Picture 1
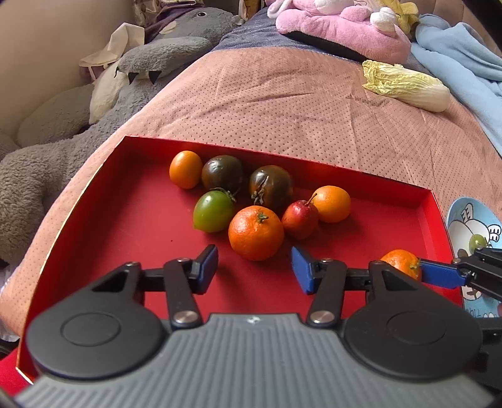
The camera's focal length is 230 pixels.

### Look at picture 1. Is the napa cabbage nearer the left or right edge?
right

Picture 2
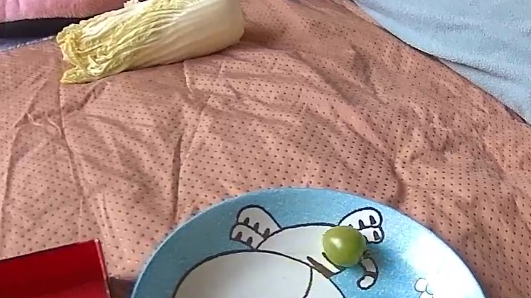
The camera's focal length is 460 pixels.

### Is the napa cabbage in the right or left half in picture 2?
left

